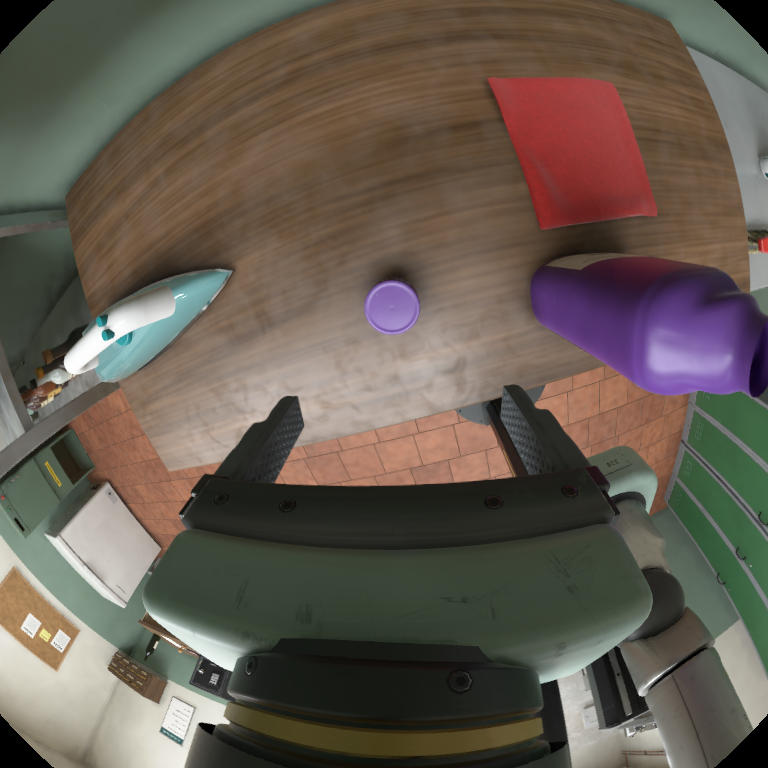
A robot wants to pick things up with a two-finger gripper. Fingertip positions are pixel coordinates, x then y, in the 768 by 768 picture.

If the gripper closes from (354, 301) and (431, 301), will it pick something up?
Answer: Yes

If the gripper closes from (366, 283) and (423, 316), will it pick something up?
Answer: Yes

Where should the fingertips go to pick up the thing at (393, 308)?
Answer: [[359, 293], [427, 312]]

